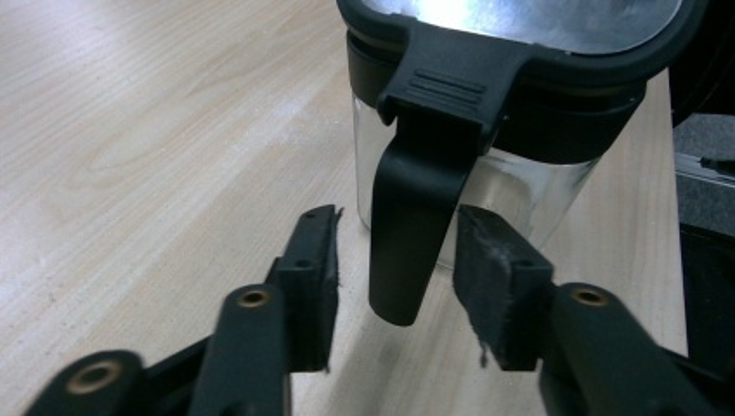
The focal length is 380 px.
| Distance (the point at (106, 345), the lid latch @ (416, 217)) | 125 mm. |
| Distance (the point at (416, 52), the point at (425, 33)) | 5 mm. |
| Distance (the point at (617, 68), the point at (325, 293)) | 74 mm. |
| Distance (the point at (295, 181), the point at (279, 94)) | 74 mm. |
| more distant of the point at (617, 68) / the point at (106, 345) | The point at (106, 345). |
